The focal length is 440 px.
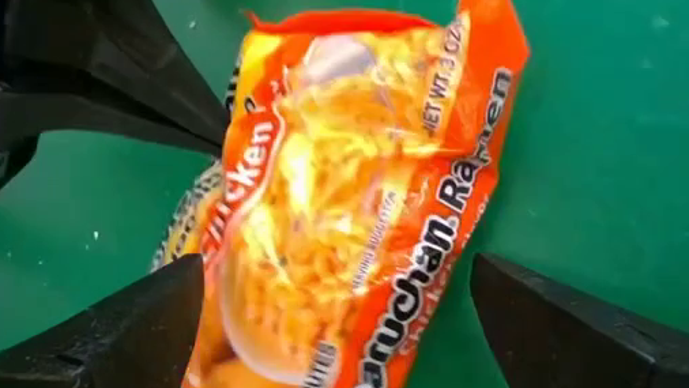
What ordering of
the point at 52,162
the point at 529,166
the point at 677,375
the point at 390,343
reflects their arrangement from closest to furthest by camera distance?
the point at 677,375 < the point at 390,343 < the point at 529,166 < the point at 52,162

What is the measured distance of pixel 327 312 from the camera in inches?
4.09

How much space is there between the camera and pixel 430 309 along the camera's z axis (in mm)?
109

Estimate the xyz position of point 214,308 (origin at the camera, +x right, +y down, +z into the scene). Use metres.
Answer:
(-0.035, 0.031, 0.115)

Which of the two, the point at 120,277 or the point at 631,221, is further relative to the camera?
the point at 120,277

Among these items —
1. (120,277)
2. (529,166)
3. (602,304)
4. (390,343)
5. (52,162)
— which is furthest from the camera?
(52,162)

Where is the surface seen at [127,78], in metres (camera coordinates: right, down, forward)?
(-0.070, -0.037, 0.137)

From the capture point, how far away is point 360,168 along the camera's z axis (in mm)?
111

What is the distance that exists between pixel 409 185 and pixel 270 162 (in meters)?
0.039

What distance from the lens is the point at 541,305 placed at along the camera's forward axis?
0.083m

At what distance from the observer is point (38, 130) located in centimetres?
13.8

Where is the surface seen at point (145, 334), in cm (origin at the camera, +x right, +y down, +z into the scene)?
(-3.4, 2.4, 7.2)

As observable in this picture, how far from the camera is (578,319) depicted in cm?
7.4

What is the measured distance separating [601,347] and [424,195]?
0.160 ft

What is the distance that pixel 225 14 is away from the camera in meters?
0.224

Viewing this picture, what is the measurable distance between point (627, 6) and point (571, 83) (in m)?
0.024

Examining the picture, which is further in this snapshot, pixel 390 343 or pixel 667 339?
pixel 390 343

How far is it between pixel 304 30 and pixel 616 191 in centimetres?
9.4

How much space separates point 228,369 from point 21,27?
112mm

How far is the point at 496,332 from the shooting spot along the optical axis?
9.8cm

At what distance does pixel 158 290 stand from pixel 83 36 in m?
0.091

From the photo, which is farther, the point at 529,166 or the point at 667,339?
the point at 529,166

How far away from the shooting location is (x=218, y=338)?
11.4 cm
